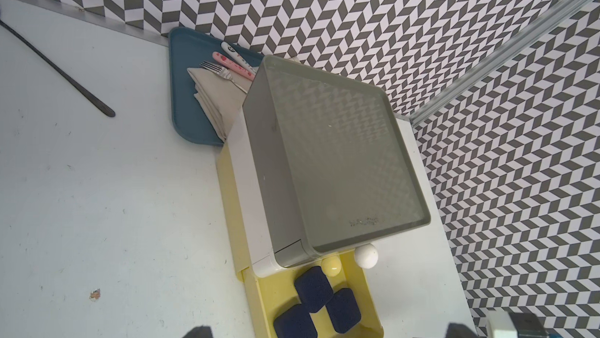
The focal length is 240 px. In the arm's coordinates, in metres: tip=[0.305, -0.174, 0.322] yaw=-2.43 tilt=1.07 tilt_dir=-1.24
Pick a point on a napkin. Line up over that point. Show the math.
Napkin: pixel (219, 96)
Going straight down, the gripper lands at: (185, 331)
Error right in the image ≈ -0.029 m, after correcting for the viewing angle (in raw pixels, the point is right of the landing spot)
Error up in the image ≈ 0.337 m
Image right, in the arm's axes = (cos(yaw), sin(yaw)) = (cos(-2.43), sin(-2.43)) = (-0.757, -0.653)
Image up, in the arm's axes = (-sin(yaw), cos(yaw)) = (0.653, -0.757)
Move = error right · image right + error up · image up = -0.029 · (-0.757, -0.653) + 0.337 · (0.653, -0.757) = (0.242, -0.236) m
Target = tip + move = (0.305, -0.174) + (0.242, -0.236) = (0.547, -0.410) m
Distance to move = √(0.242² + (-0.236)²) = 0.338 m
Lined up before the move (within 0.02 m)? 0.338 ≥ 0.02, so no
